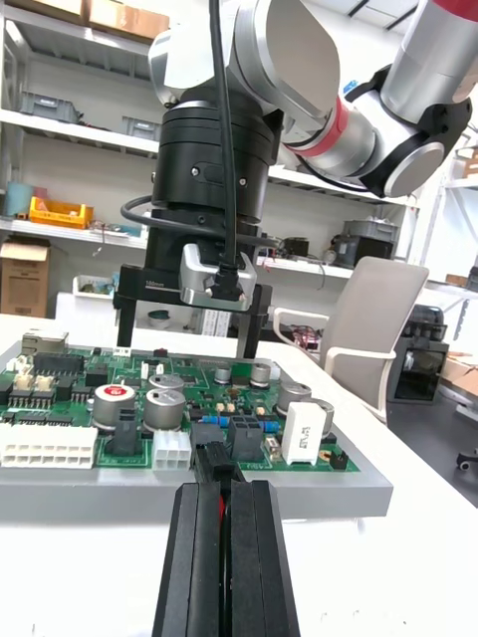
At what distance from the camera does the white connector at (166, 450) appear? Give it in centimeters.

16.0 centimeters

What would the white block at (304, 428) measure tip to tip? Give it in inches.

1.1 inches

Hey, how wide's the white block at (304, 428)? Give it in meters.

0.018 meters

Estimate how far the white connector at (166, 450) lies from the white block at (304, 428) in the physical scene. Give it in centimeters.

6.3 centimeters

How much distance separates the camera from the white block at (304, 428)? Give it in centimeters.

18.0 centimeters

